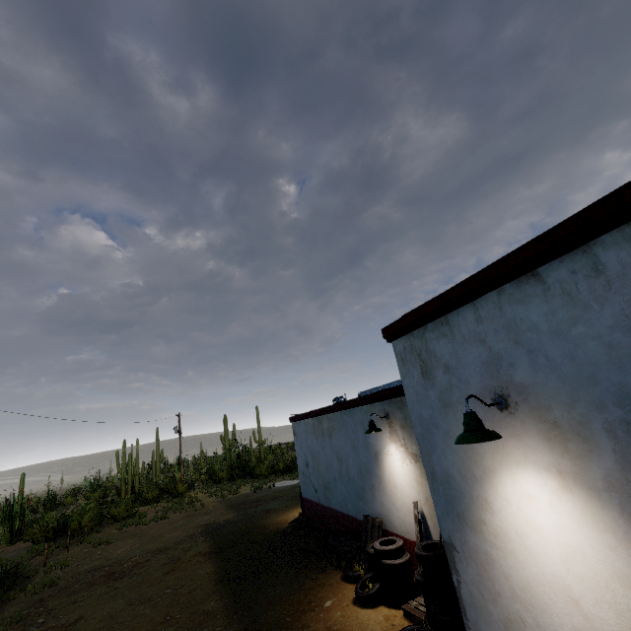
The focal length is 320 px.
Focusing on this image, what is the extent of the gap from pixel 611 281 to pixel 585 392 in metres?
0.98

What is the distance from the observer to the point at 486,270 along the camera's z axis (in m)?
3.54

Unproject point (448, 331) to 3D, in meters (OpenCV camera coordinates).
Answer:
(1.76, 0.22, 4.18)

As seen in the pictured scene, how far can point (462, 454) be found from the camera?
158 inches

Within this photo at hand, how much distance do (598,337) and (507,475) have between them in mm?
1791

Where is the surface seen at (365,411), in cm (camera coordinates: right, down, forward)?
(143, 276, 907)

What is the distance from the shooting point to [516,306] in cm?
333

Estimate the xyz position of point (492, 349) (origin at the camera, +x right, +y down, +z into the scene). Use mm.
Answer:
(2017, 388, 3596)

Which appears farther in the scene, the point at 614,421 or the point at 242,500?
the point at 242,500

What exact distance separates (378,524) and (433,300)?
6.90 m

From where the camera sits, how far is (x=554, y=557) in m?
3.06

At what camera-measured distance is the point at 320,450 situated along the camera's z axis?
12.0 metres

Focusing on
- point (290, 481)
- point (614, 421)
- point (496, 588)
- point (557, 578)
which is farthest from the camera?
point (290, 481)

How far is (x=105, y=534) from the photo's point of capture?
64.6ft

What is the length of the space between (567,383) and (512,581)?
236cm

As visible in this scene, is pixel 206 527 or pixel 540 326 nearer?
pixel 540 326

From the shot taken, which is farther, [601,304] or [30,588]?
[30,588]

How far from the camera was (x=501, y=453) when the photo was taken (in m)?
3.53

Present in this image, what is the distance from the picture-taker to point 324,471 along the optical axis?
38.5ft

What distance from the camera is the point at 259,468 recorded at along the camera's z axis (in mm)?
33375

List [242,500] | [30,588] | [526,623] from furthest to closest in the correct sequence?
[242,500] → [30,588] → [526,623]

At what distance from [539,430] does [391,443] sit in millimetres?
5263

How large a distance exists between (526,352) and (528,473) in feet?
4.12
